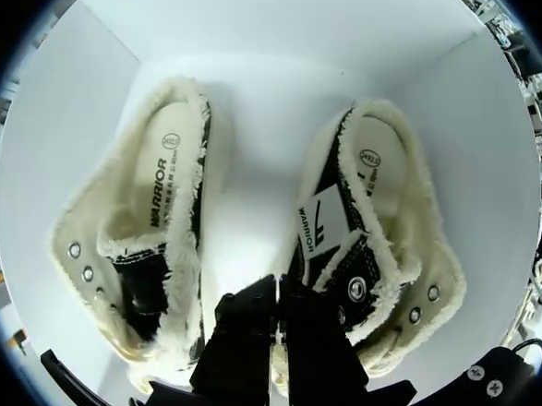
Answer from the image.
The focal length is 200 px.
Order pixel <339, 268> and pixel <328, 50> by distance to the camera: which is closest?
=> Comparing pixel <339, 268> with pixel <328, 50>, the nearer to the camera is pixel <339, 268>.
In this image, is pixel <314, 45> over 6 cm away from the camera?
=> Yes
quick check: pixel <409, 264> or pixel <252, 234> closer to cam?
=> Depth-wise, of pixel <409, 264> and pixel <252, 234>, the nearer is pixel <409, 264>.
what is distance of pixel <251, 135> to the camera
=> Pixel <251, 135> is at a depth of 14.7 cm.
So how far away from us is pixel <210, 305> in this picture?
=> Pixel <210, 305> appears at a camera distance of 14.5 cm.
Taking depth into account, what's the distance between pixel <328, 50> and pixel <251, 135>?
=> From pixel <328, 50> to pixel <251, 135> it is 10.7 cm.
